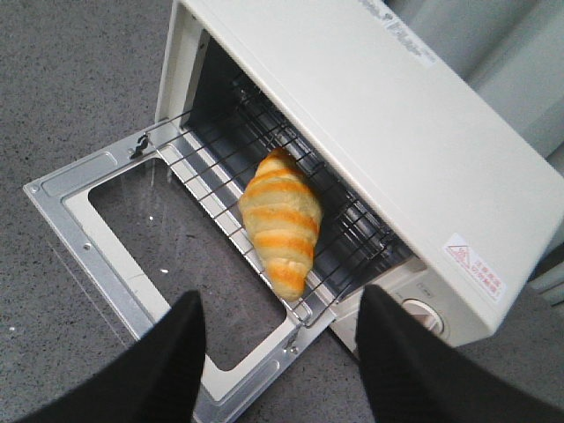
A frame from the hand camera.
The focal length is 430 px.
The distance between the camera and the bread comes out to 0.385 metres.
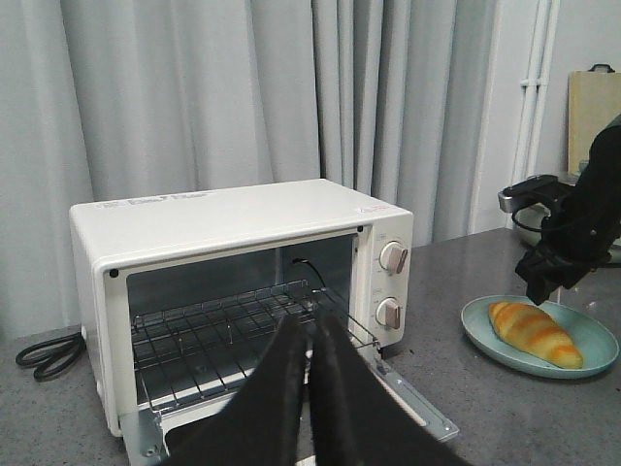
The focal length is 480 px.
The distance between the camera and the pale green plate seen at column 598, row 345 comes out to 0.665 metres.
